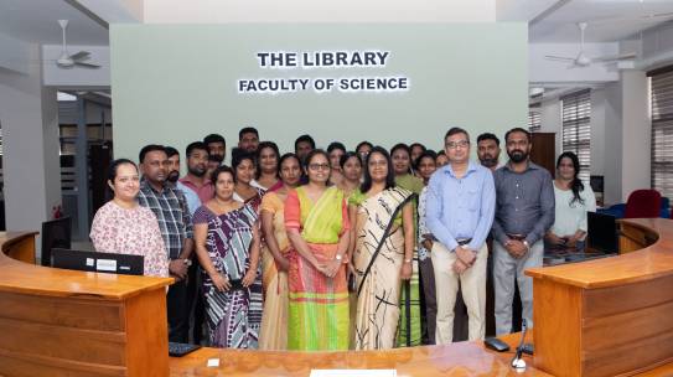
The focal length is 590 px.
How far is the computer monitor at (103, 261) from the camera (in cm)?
210.5
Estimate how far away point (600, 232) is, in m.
4.250
